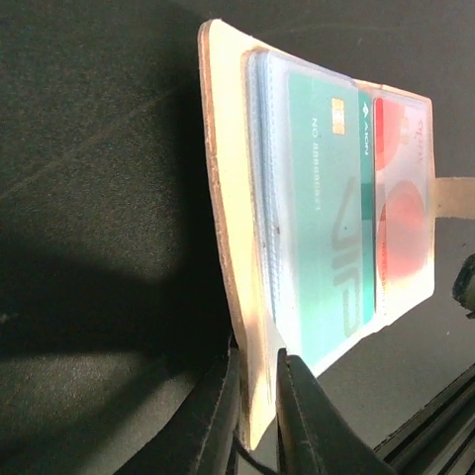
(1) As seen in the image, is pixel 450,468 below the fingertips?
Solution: Yes.
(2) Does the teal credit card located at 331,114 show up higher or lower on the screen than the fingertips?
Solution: In the image, the teal credit card located at 331,114 appears higher than the fingertips.
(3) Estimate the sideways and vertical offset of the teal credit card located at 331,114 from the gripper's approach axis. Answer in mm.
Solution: The sideways and vertical offset from the gripper's axis to the teal credit card located at 331,114 is 21 mm to the right and 55 mm up.
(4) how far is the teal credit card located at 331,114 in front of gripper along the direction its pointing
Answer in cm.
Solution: 4.9 cm along the approach axis.
